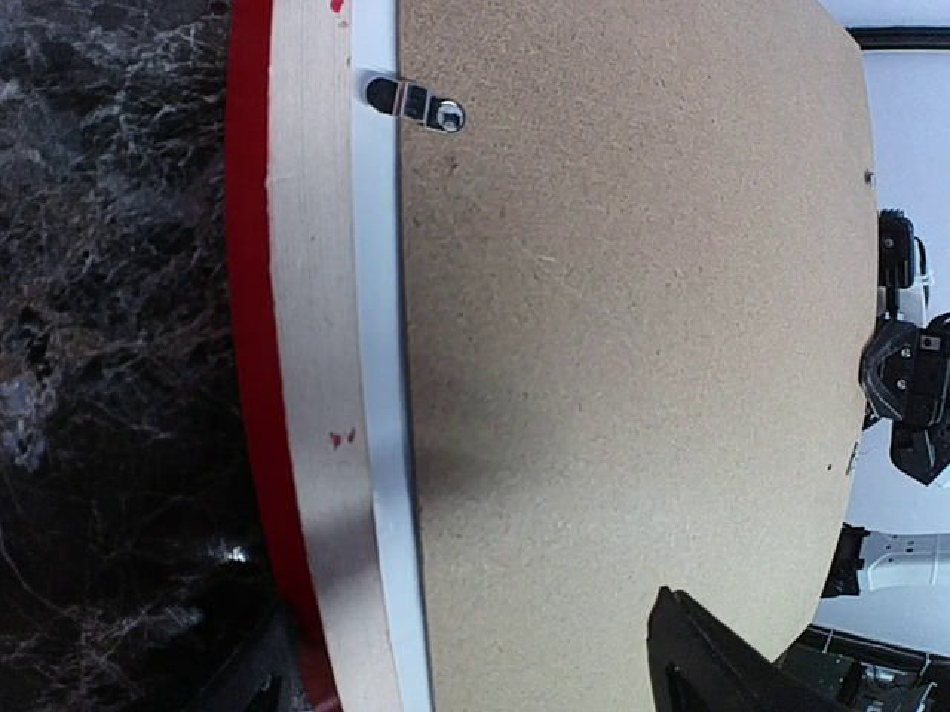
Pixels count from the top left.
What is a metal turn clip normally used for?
holding a backing board in place
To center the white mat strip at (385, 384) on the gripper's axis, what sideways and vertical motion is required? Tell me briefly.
Approximately 17 millimetres left and 43 millimetres up.
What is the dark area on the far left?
a dark marbled surface
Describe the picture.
A large brown fiberboard panel with a white strip and a red-edged pale border lies on a dark marbled surface, with black mechanical parts at the right.
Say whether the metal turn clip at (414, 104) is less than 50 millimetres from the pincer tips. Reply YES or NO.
NO
